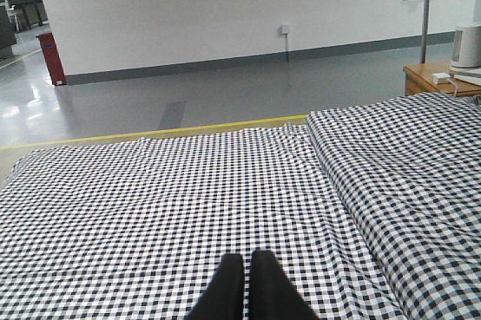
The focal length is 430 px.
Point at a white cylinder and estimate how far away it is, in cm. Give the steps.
Pixel: (468, 36)
Opposite edges: (466, 67), (469, 24)
Apparent size = √((469 - 466)² + (67 - 24)²) = 43 px
Physical size ≈ 17.2 cm
Distance = focal length × physical size / apparent size = 430 × 17.2 / 43 = 172.0 cm
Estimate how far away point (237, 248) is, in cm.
88.5
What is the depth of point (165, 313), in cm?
73.7
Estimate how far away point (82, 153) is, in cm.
149.6
